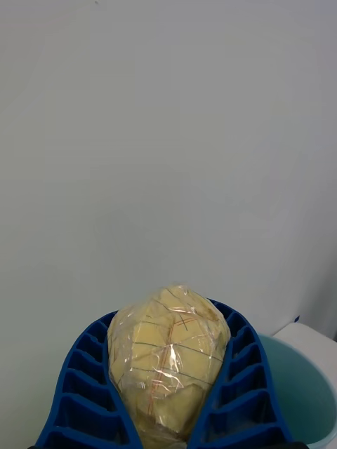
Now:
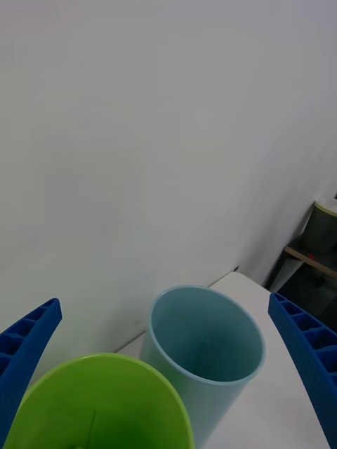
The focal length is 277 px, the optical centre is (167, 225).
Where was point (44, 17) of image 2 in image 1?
[89, 87]
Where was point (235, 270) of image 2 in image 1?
[296, 320]
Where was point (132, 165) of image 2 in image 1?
[171, 207]
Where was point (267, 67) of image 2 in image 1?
[298, 107]
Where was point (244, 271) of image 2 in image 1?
[308, 322]
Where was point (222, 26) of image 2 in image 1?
[246, 76]
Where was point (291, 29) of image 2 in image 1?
[316, 71]
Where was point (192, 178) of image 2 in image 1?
[234, 218]
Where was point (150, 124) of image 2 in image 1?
[186, 167]
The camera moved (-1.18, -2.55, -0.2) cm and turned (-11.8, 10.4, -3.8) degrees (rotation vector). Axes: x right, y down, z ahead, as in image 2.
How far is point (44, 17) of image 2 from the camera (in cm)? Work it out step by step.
In image 1: (89, 87)
Lens distortion: too large to triangulate
Depth by eye ≈ 22.3 cm
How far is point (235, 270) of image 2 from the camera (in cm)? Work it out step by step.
In image 1: (296, 320)
Lens distortion: small
Without the rotation = (296, 320) rotated by (11.8, -10.4, 3.8) degrees = (230, 262)
Shift in y = 262 - 270 = -8 px, too small to triangulate
Depth by eye ≈ 93.4 cm
